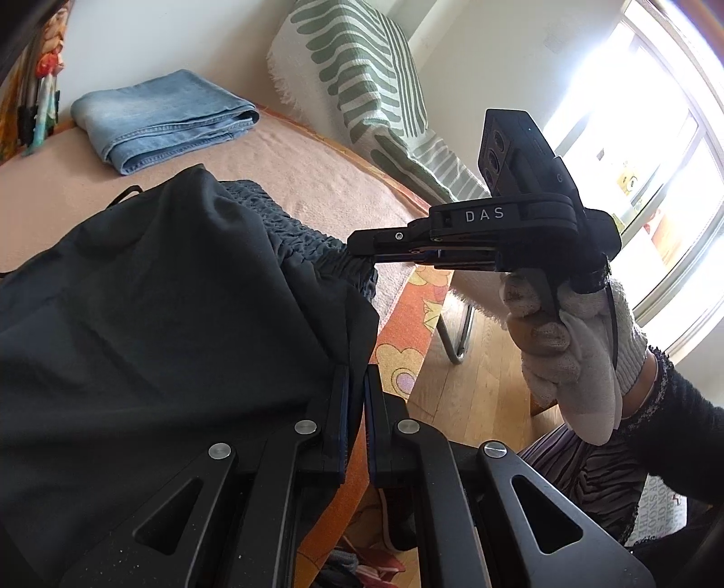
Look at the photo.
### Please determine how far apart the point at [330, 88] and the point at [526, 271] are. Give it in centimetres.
about 59.2 cm

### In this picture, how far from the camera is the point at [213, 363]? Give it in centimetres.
about 12.0 cm

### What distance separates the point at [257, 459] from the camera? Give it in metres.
about 0.065 m

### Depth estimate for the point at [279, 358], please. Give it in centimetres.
about 12.9 cm

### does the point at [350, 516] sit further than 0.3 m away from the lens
nope

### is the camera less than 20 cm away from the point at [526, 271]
yep

